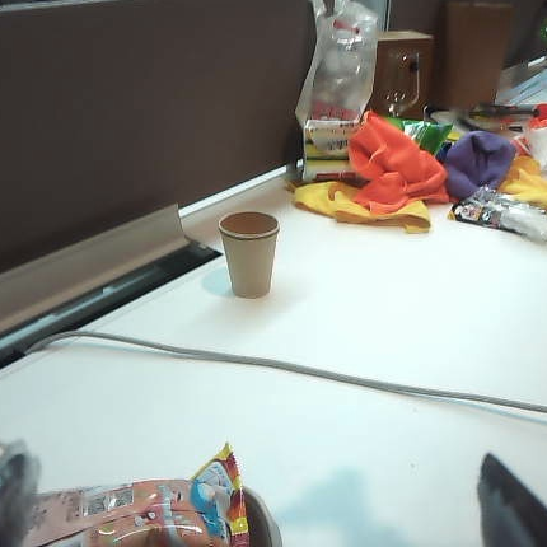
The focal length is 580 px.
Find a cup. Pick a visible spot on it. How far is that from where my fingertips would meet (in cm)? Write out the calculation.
Where the fingertips would meet: pixel (250, 474), depth ≈ 9.5 cm
Cup: pixel (249, 255), depth ≈ 72.7 cm
Ahead = object depth - fingertip depth = 72.7 - 9.5 = 63.2 cm
Right of the fingertips ≈ -6.3 cm
Down from the fingertips ≈ -2.3 cm
Straight-line distance = sqrt(ahead^2 + right^2 + down^2) = sqrt(63.2^2 + (-6.3)^2 + (-2.3)^2) = 63.6 cm
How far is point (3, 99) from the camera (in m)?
0.661
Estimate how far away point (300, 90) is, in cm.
105.6
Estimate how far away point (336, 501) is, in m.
0.504
